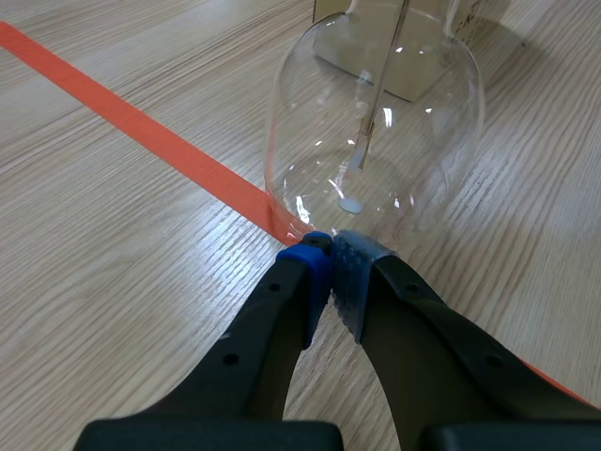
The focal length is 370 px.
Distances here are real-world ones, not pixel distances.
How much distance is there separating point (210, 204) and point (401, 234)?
104mm

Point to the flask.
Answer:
[432, 132]

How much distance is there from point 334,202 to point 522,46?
0.262 meters

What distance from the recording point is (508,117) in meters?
0.265

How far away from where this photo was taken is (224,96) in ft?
0.828

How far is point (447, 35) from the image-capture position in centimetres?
23.8

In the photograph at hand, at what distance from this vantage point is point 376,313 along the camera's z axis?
11.9 cm

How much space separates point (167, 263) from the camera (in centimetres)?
17.8

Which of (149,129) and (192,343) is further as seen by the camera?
(149,129)

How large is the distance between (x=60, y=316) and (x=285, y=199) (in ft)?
0.384

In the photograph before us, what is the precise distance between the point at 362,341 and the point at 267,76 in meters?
0.211

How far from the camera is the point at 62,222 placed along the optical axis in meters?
0.186

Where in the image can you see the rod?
(377, 104)

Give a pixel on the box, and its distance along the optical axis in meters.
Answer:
[488, 23], 0.346 meters

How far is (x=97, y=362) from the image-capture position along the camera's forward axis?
0.493 feet

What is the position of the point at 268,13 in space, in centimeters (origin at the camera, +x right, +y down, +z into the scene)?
(-3.1, -19.3, 32.2)

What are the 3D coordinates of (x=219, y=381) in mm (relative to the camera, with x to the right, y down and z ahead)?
(-17, 30, 74)

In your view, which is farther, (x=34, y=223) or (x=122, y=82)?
(x=122, y=82)

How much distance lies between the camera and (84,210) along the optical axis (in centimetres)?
19.1
